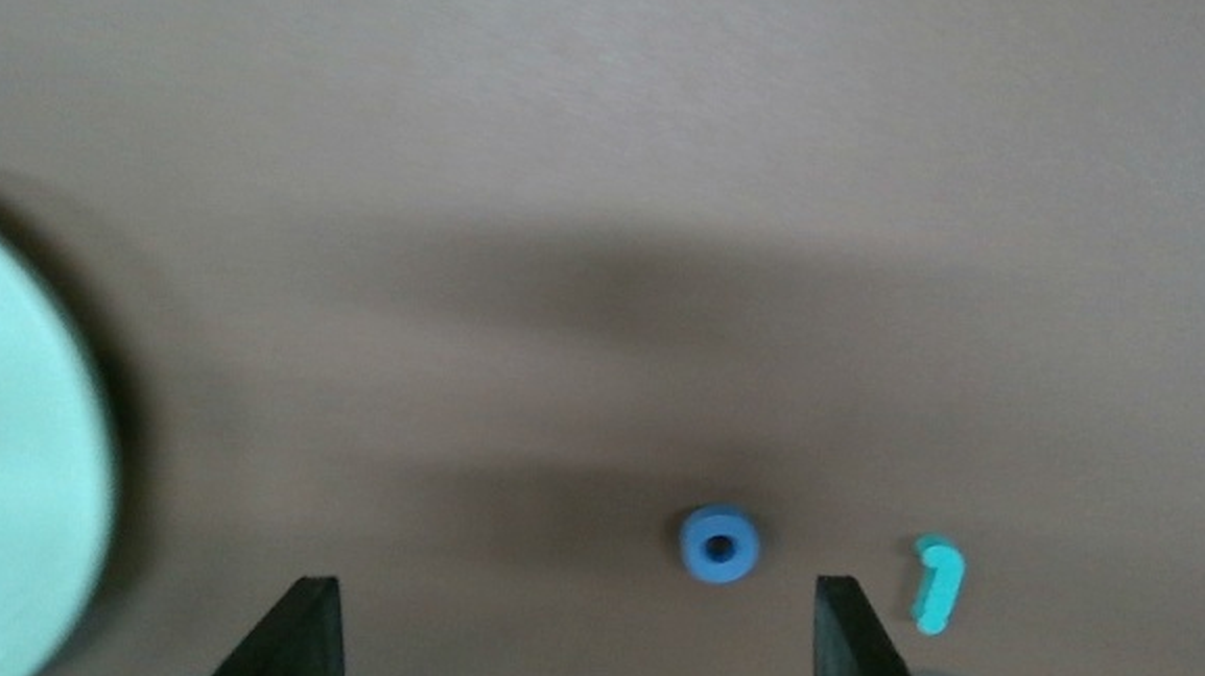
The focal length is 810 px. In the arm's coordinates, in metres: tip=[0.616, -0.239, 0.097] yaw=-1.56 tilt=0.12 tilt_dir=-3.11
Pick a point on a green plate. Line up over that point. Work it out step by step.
Green plate: pixel (21, 489)
Spot straight below the gripper: (598, 411)
Gap right in the picture ≈ -0.186 m
Gap up in the picture ≈ -0.018 m
Picture right, in the arm's axes = (cos(yaw), sin(yaw)) = (cos(-1.56), sin(-1.56)) = (0.011, -1.000)
Picture up, in the arm's axes = (-sin(yaw), cos(yaw)) = (1.000, 0.011)
Move = gap right × picture right + gap up × picture up = -0.186 × (0.011, -1.000) + (-0.018) × (1.000, 0.011) = (-0.020, 0.186) m
New position = tip + move = (0.616, -0.239) + (-0.020, 0.186) = (0.596, -0.053) m
Distance to move = √((-0.020)² + 0.186²) = 0.187 m
Lined up already (within 0.02 m)? 0.187 ≥ 0.02, so no
